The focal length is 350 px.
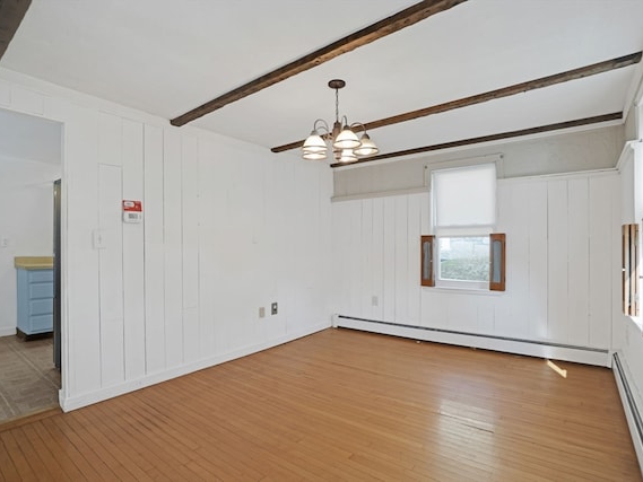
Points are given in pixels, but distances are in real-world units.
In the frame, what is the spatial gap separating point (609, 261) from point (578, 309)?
619mm

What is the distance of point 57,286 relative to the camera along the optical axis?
3778 millimetres

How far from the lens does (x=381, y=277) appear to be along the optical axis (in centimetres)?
534

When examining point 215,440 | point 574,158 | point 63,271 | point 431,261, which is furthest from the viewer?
point 431,261

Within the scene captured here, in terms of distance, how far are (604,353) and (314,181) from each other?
426 centimetres

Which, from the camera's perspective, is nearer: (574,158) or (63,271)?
(63,271)

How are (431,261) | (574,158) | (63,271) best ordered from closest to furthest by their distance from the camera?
(63,271) → (574,158) → (431,261)

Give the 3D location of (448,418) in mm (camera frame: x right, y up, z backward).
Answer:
(990, -1384, -2704)

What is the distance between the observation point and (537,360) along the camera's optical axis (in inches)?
156

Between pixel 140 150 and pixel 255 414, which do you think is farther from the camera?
pixel 140 150

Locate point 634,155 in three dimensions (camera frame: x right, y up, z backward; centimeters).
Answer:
(245, 67, -266)

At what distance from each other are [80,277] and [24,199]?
3588 millimetres

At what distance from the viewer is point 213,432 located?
102 inches

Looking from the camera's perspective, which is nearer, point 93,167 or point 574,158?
point 93,167

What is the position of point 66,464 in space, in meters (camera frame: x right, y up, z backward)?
(-1.60, -1.40, -2.25)

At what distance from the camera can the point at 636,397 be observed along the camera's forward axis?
248 cm

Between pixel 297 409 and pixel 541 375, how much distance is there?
2.53 m

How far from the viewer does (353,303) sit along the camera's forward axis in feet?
18.5

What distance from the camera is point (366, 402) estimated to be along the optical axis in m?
3.02

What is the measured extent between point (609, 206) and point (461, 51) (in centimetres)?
262

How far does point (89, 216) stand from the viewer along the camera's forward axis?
312 cm

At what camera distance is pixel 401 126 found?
156 inches

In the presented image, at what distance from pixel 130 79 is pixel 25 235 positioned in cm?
419
